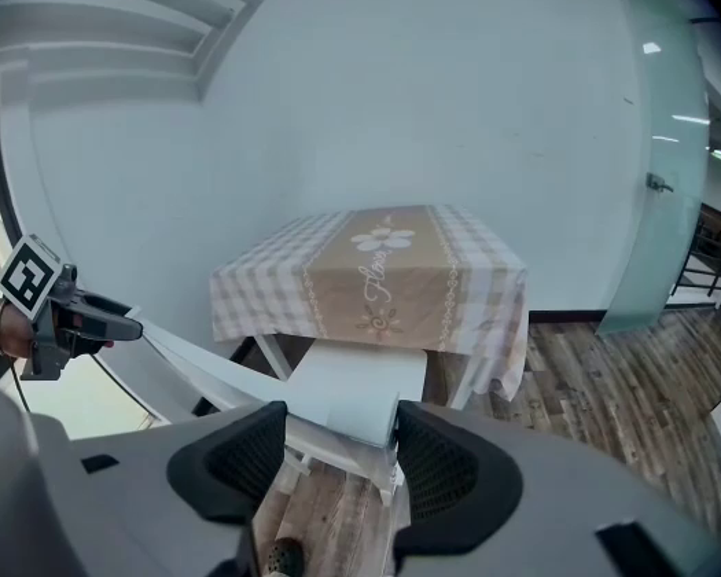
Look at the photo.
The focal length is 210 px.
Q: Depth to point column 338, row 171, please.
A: approx. 91.0 centimeters
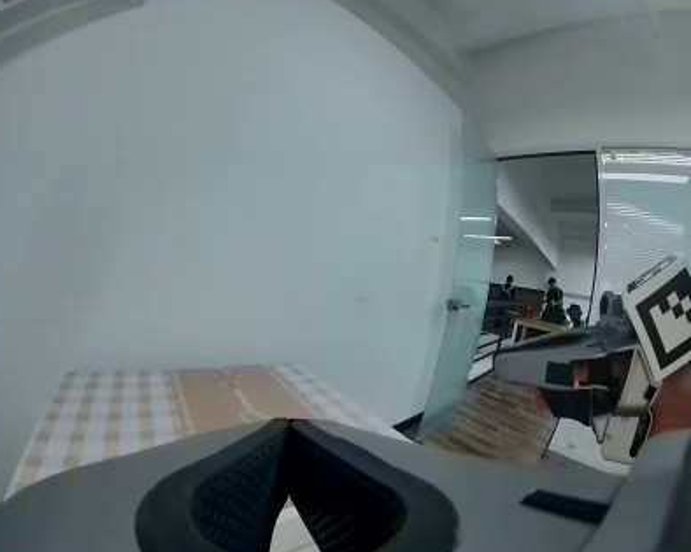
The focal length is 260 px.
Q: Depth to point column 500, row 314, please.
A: approx. 372.9 centimeters
